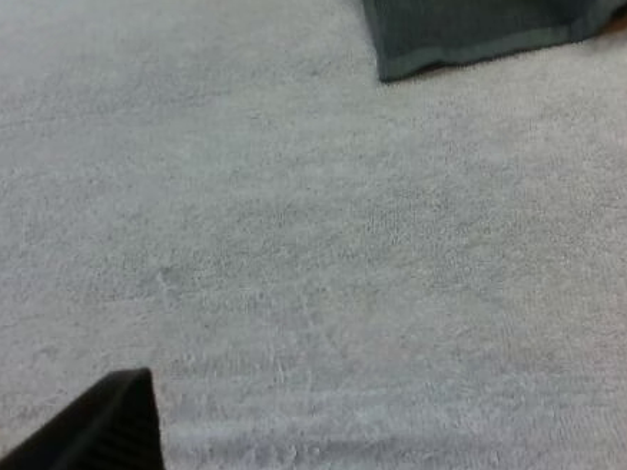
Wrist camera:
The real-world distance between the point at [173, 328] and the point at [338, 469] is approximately 122 millimetres.
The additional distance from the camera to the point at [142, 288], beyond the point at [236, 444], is 82 millimetres.
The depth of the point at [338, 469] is 363 millimetres.
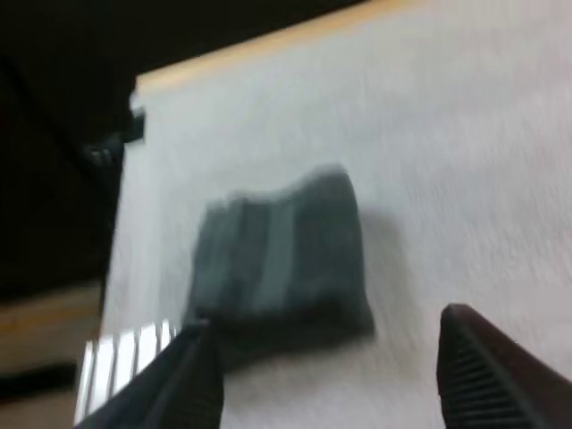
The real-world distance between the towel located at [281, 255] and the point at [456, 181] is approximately 192 millimetres.
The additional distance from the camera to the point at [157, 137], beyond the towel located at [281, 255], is 276 millimetres.
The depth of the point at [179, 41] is 881 millimetres.
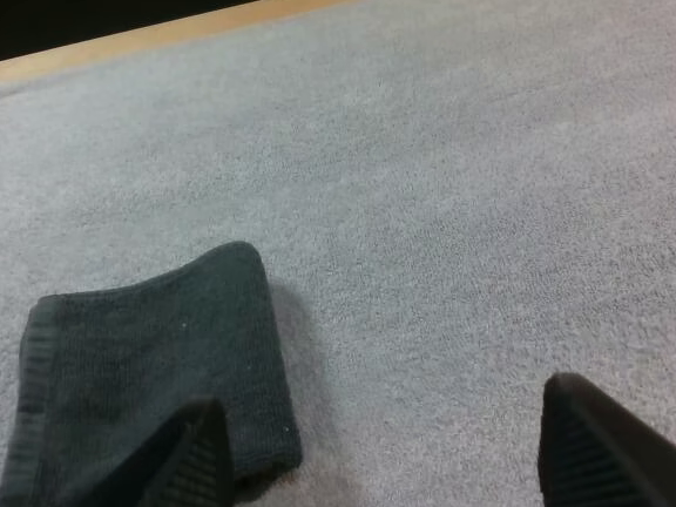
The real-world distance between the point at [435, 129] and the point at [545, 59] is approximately 93 millimetres.
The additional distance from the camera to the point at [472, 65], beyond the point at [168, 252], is 79 millimetres.
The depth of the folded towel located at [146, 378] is 301 millimetres.
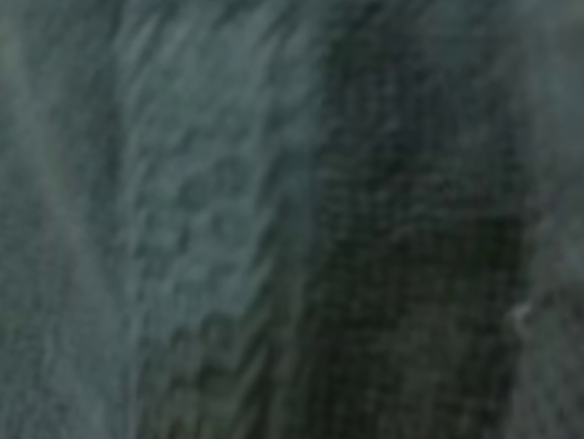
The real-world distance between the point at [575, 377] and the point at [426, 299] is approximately 17 millimetres.
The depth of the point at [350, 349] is 115 millimetres.
